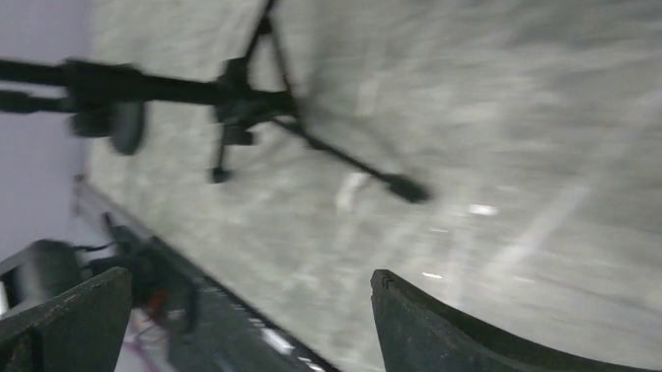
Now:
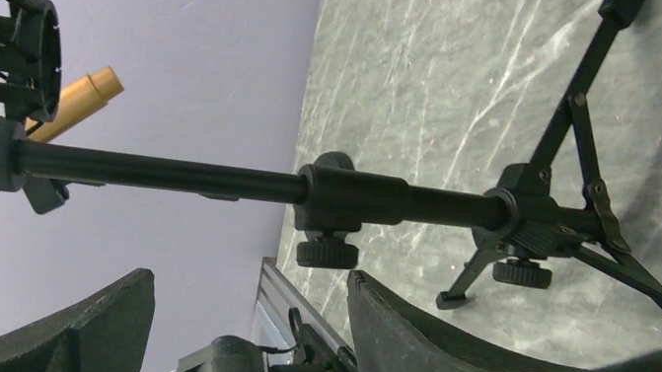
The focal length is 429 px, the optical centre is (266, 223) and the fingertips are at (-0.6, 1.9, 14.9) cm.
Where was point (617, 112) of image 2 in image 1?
[298, 24]
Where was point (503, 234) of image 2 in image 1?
[223, 109]
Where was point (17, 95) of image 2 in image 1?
out of view
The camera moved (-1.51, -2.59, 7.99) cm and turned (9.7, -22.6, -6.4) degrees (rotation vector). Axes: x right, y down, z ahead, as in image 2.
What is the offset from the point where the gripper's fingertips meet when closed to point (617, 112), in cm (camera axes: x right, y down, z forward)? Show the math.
Match in image 1: (298, 24)
Lens distortion: small
Corrected for the turn = (298, 24) rotated by (-9.7, 22.6, 6.4) degrees = (495, 104)
Disparity in x = 495 - 617 = -122 px
Pixels from centre = 495 - 266 = 229 px
Depth = (focal length * move right - pixels from centre * move ahead) / disparity = (429 * (-1.51) - 229 * 7.99) / (-122) = (-647.79 - 1829.71) / (-122) = -2477.5 / (-122) = 20.3 cm
Right of the camera ~ 16.8 cm
Down from the camera ~ -5.3 cm
From the fingertips = (right, down, depth) - fingertips = (16.8, -5.3, 20.3) - (-0.6, 1.9, 14.9) = (17.4, -7.2, 5.4) cm
Would closing now pinch that exact spot? no
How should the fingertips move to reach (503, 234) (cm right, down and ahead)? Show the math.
Match in image 1: (223, 109)
Lens distortion: small
Corrected for the turn = (223, 109) rotated by (-9.7, 22.6, 6.4) degrees = (404, 187)
Disparity in x = 404 - 503 = -99 px
Pixels from centre = 404 - 266 = 138 px
Depth = (focal length * move right - pixels from centre * move ahead) / disparity = (429 * (-1.51) - 138 * 7.99) / (-99) = (-647.79 - 1102.62) / (-99) = -1750.41 / (-99) = 17.7 cm
Right of the camera = (x - centre x) * depth / focal length = (503 - 266) * 17.7 / 429 = 9.8 cm
Down from the camera = (y - centre y) * depth / focal length = (234 - 223) * 17.7 / 429 = 0.5 cm
From the fingertips = (right, down, depth) - fingertips = (9.8, 0.5, 17.7) - (-0.6, 1.9, 14.9) = (10.4, -1.4, 2.8) cm
Would closing now pinch that exact spot? no
